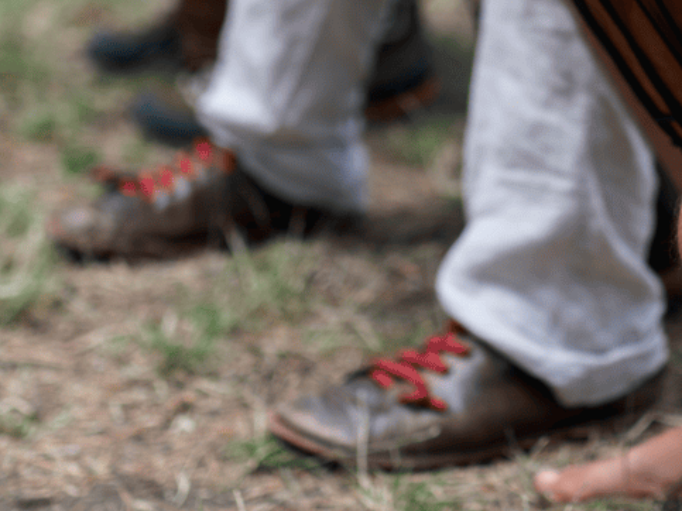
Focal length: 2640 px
Prompt: What's the z-distance of the brown leather shoe at x=439, y=408 from the camera?
Response: 1.7 m

Prompt: From where the camera stands, is the surface at x=47, y=122 or the surface at x=185, y=363 closer?
Response: the surface at x=185, y=363

Prompt: Looking at this photo, what's the depth of the surface at x=338, y=323?
Response: 1.9 m

Prompt: What's the camera depth reading for the surface at x=137, y=363?
Response: 1.9 m

